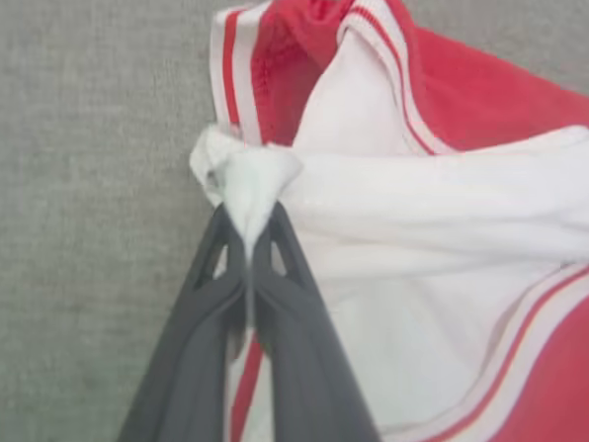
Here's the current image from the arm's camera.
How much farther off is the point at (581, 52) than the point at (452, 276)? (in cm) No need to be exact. 6
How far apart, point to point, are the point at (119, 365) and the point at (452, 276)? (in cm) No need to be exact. 11
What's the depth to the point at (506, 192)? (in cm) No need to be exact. 16
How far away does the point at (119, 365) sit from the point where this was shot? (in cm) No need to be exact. 14
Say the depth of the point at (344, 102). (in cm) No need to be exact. 15
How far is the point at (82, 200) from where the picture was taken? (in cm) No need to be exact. 15
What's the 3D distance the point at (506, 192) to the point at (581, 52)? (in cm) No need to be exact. 12
